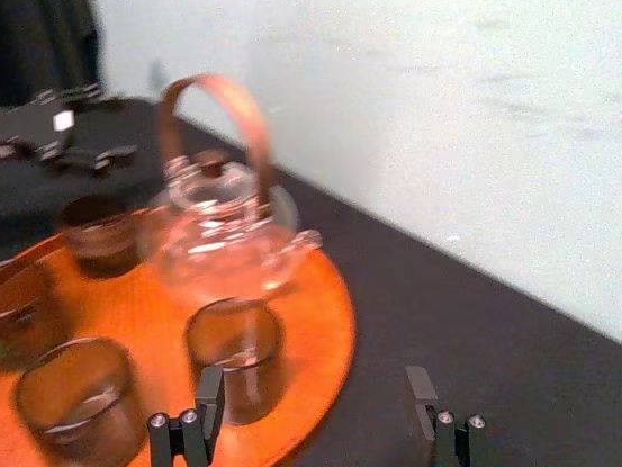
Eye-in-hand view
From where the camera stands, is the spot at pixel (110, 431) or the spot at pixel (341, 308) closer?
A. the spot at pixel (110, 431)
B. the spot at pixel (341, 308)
A
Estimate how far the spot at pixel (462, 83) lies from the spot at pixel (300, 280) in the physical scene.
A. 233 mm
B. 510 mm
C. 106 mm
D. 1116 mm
A
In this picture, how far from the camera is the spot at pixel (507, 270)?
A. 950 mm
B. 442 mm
B
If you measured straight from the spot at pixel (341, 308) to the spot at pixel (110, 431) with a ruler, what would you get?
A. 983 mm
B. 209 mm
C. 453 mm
B
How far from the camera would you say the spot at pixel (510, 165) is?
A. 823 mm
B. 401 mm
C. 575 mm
B
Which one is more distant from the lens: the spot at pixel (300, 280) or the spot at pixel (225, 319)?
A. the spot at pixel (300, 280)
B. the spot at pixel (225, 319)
A
